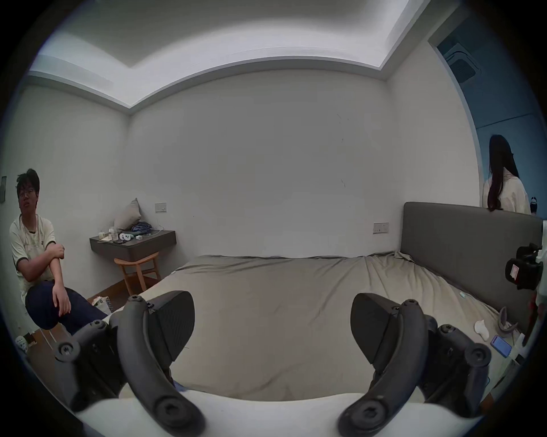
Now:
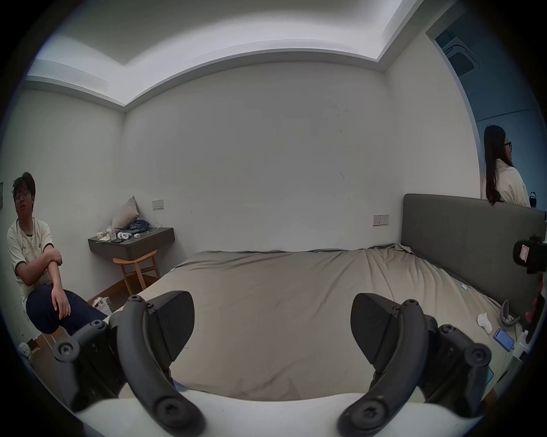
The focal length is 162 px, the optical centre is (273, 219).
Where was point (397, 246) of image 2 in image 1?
[396, 254]
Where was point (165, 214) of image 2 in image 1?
[167, 217]
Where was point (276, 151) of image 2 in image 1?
[278, 158]
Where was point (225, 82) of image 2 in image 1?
[230, 88]
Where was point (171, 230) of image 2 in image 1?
[173, 233]
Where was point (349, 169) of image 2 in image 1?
[350, 177]
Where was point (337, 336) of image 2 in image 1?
[334, 341]
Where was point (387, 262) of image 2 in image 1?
[386, 270]
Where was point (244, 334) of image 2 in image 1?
[243, 337]
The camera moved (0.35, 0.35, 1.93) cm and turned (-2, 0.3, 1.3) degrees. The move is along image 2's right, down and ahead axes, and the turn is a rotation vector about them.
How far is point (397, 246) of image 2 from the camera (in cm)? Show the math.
In image 1: (396, 254)
Lens distortion: too large to triangulate
Depth ≈ 120.6 cm
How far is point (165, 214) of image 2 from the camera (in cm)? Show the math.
In image 1: (167, 217)
Lens distortion: too large to triangulate
Depth ≈ 144.2 cm
